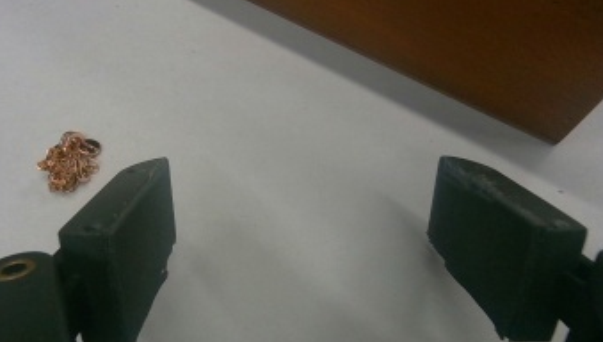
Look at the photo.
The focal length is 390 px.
[request] The surface at (545, 18) closer than the surface at (50, 301)?
1. No
2. Yes
[reply] 1. No
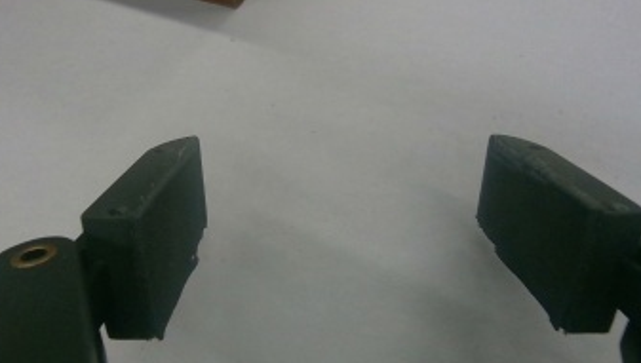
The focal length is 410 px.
[request] The surface at (322, 221) closer than the surface at (80, 29)?
1. Yes
2. No
[reply] 1. Yes
